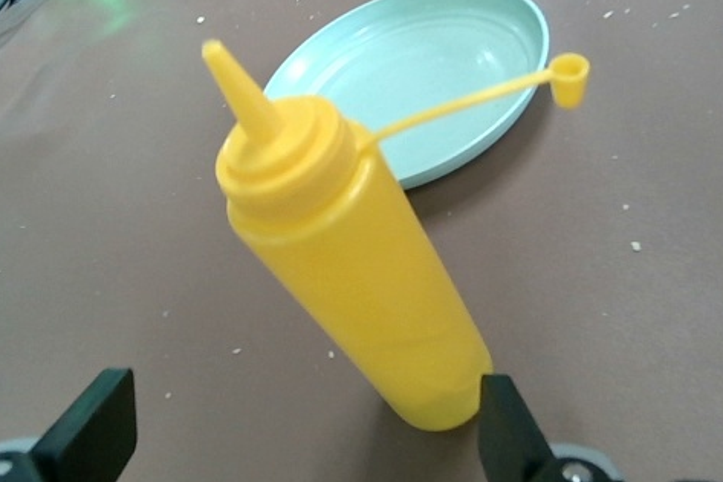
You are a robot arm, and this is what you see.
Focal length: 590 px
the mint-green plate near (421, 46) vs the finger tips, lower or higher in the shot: higher
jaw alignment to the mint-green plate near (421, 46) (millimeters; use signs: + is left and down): -63, -118
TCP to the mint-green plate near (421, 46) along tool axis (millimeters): 276
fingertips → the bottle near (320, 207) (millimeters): 52
